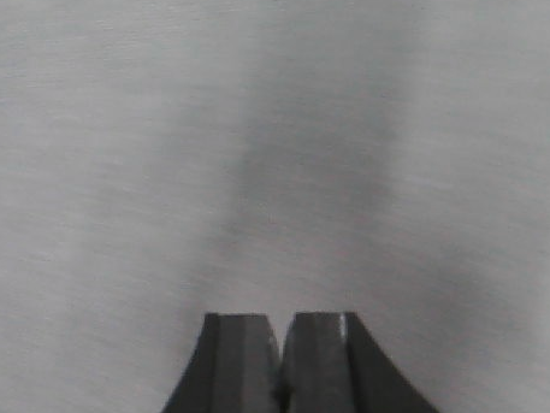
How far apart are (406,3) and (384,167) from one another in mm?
64

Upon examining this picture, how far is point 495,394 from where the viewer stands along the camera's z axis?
19.0 cm

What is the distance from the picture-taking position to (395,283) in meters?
0.20

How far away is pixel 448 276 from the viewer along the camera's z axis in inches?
7.92

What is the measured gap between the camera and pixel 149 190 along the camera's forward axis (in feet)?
0.74

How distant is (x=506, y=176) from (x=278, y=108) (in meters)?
0.09

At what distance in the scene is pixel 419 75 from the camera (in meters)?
0.22

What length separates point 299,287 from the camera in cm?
21.3

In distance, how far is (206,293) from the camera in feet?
0.72

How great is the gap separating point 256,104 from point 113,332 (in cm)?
10.1

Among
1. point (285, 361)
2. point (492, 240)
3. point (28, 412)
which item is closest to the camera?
point (285, 361)

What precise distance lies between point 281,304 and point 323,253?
0.02 m

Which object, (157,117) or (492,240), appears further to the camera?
(157,117)

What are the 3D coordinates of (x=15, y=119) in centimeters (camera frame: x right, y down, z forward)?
(-9.8, -3.3, 22.6)

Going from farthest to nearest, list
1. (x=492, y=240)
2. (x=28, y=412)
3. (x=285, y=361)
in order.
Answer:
(x=28, y=412), (x=492, y=240), (x=285, y=361)

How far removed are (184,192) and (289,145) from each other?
0.04 meters

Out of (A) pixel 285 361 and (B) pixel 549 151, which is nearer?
(A) pixel 285 361

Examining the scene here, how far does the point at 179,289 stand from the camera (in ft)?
0.73

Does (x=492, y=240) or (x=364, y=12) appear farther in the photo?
(x=364, y=12)

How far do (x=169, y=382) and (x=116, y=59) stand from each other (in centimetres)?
12.3

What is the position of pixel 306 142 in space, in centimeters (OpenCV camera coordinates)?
(1.2, -2.4, 22.4)

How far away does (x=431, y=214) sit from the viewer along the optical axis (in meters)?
0.21

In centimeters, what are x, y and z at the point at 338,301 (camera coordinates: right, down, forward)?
(2.2, 3.3, 20.8)
